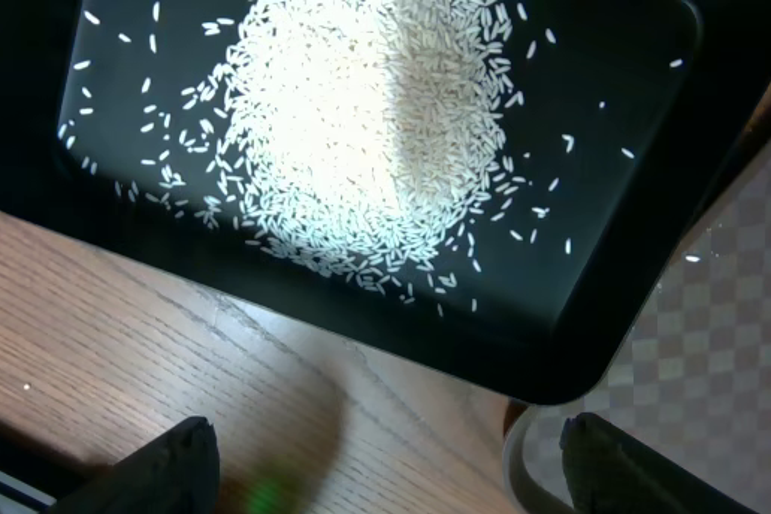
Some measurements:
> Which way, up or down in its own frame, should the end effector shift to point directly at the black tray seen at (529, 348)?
Down.
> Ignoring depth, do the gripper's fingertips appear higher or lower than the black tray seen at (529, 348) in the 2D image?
Lower.
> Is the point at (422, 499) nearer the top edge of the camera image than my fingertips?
No.
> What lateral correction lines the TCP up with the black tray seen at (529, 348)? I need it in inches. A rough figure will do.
3 inches to the right.
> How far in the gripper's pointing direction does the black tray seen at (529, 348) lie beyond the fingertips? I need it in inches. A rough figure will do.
5 inches.
